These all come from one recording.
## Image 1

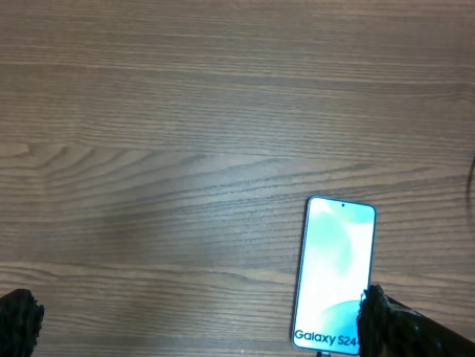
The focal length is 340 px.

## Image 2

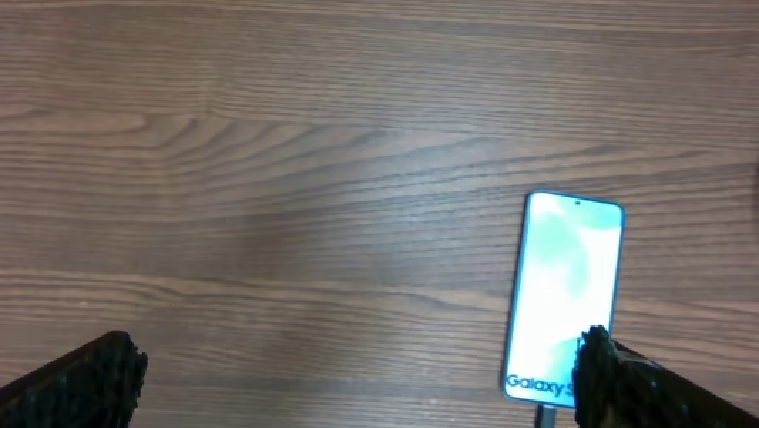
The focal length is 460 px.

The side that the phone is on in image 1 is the right.
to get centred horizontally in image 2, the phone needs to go left.
